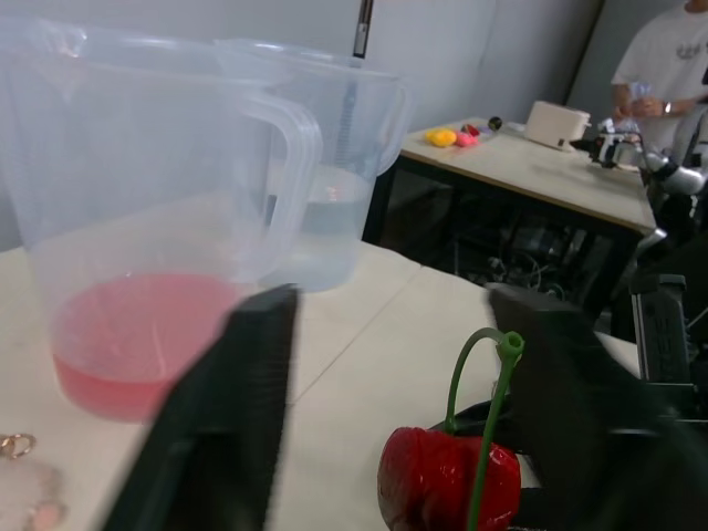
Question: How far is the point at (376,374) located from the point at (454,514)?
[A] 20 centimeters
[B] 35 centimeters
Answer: B

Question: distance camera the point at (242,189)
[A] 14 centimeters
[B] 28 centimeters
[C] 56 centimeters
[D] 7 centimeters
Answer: B

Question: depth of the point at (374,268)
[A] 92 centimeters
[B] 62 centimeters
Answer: B

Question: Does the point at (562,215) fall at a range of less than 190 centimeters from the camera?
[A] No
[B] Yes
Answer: B

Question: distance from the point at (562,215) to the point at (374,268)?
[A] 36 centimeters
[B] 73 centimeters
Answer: B

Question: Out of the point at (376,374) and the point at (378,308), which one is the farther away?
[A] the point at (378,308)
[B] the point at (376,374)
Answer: A

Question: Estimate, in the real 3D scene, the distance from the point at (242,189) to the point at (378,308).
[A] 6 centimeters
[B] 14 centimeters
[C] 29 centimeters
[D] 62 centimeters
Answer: C

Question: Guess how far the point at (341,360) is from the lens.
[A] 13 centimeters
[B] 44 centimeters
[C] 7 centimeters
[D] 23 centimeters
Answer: B

